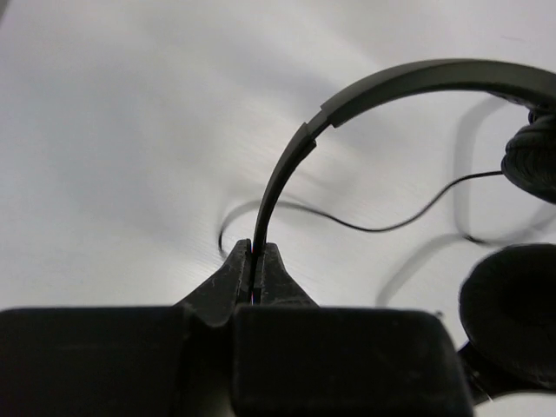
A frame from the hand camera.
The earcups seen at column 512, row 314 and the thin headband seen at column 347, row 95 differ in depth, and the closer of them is the thin headband.
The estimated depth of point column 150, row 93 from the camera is 26 centimetres.
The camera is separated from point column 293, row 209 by 30 centimetres.
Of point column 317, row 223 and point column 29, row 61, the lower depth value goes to point column 29, row 61.
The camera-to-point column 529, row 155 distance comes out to 13 centimetres.
